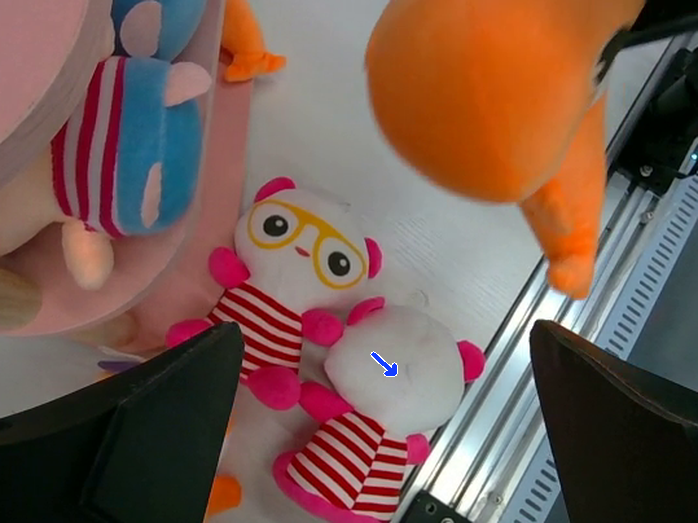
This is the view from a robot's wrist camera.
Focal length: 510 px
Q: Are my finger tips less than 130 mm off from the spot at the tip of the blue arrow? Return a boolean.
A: false
